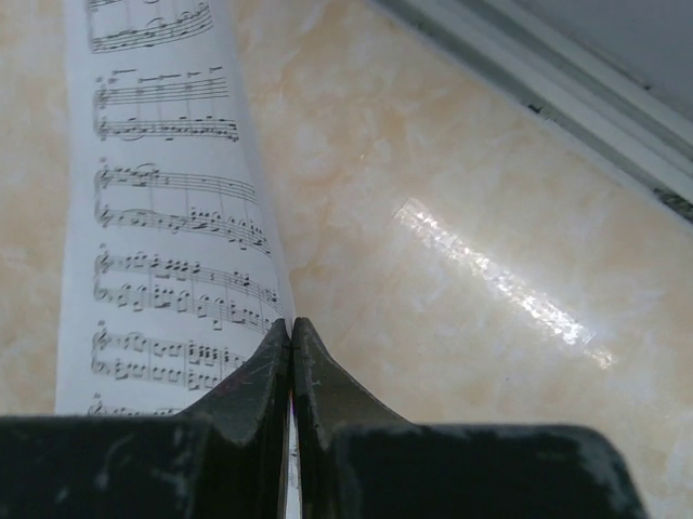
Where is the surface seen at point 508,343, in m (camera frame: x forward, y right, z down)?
(0.235, 0.078, 0.041)

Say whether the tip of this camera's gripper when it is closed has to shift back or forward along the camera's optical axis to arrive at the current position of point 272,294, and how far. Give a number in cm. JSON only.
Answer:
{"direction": "forward", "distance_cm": 8.7}

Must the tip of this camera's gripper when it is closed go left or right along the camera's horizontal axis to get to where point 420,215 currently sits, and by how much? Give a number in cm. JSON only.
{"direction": "right", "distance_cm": 5.3}

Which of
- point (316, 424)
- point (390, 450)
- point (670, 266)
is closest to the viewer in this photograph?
point (390, 450)

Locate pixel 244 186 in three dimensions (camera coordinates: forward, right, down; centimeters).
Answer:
(23.4, -5.2, -3.7)

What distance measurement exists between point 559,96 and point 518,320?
0.363ft

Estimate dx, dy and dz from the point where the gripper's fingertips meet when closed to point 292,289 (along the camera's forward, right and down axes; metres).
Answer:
(0.089, -0.011, -0.006)

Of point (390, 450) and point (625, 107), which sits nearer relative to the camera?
point (390, 450)

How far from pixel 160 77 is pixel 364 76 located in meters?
0.104

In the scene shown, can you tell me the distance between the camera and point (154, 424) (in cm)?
3.3

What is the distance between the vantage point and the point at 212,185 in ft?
0.766

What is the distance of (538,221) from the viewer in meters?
0.234

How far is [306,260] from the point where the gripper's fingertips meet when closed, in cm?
9.2

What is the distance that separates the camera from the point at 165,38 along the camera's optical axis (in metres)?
0.233

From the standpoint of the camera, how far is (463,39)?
0.235 metres

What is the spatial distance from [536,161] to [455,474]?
0.227 meters

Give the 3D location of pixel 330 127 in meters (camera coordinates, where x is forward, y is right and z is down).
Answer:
(0.236, -0.008, -0.067)

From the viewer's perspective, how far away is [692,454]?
0.232 metres

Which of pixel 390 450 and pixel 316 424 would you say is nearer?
pixel 390 450

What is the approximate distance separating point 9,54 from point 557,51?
0.289 m

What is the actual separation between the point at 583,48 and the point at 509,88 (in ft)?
0.131

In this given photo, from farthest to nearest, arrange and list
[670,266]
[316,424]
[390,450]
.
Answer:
[670,266] → [316,424] → [390,450]

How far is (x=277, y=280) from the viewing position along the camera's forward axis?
9.29 inches

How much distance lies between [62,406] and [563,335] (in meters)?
0.264

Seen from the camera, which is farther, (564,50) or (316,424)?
(564,50)

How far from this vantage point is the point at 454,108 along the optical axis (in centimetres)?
23.5

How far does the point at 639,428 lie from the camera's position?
233 millimetres
